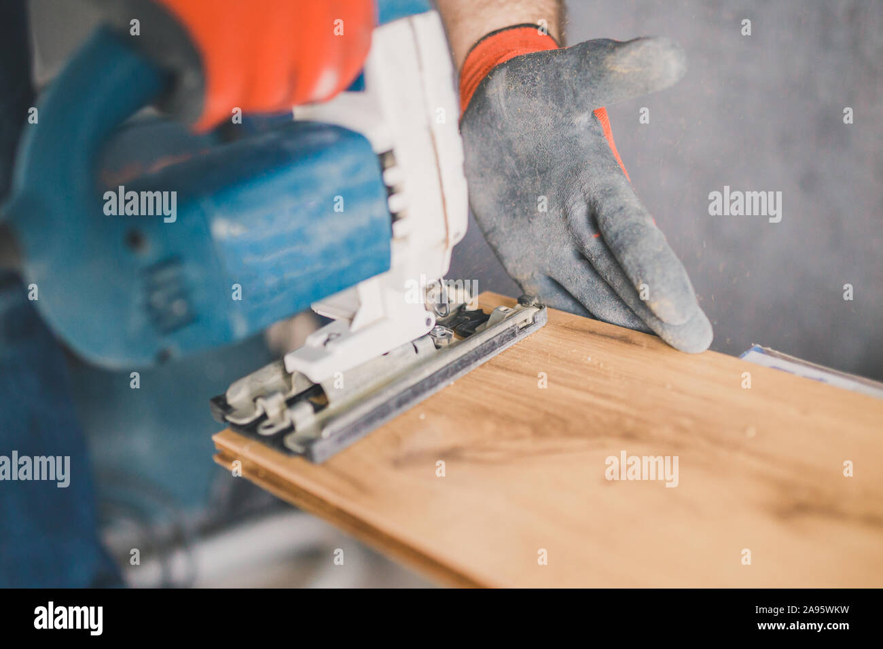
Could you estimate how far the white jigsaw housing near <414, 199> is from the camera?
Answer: 36.4 centimetres.
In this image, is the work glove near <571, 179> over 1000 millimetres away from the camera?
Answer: No.
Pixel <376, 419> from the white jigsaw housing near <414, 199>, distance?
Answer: 11.3 centimetres.
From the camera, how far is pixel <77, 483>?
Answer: 44.5 centimetres.
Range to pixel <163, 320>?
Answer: 30.8 centimetres.
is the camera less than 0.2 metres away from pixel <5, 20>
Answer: No.
